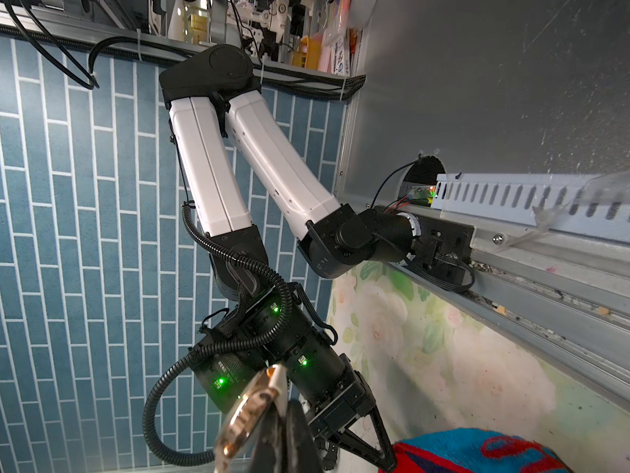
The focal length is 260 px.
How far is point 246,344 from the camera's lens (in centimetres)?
24.3

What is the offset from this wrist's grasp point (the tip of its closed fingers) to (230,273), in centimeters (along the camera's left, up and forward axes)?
(8.1, 1.8, 18.4)

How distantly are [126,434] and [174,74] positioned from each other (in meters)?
0.83

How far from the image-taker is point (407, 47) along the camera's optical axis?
0.45 m

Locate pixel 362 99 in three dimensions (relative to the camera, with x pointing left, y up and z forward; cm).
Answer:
(-9.3, 26.1, 57.9)

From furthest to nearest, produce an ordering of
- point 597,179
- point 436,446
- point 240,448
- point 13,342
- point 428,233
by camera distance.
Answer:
point 13,342 → point 428,233 → point 436,446 → point 597,179 → point 240,448

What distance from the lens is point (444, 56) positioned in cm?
37.1

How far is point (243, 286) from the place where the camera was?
274mm

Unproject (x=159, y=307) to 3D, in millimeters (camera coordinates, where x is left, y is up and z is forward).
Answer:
(373, -159, 585)

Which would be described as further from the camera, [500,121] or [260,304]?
[500,121]

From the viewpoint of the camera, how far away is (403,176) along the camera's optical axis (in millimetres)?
426

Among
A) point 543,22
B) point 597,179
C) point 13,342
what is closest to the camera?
point 597,179

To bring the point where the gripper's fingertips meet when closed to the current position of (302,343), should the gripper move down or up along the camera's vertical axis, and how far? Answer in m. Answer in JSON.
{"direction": "down", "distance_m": 0.045}

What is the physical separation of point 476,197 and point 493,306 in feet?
0.35

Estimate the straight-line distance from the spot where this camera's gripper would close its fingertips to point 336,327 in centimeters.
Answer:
54.7

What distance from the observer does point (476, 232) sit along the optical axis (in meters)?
0.30

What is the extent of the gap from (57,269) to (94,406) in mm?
356

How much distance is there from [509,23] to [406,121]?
0.15 metres

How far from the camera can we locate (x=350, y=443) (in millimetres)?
262

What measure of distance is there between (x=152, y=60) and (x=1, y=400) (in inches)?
31.58

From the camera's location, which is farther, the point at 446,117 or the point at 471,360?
the point at 446,117

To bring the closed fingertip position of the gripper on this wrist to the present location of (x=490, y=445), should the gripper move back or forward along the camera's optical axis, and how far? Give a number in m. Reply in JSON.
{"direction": "forward", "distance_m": 0.139}

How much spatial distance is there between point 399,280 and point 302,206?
0.19m

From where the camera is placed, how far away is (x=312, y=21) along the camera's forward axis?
834 millimetres

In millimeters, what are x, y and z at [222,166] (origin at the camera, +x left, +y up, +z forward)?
(114, 77, 315)

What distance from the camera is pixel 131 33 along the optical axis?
449 millimetres

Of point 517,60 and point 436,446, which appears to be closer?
point 436,446
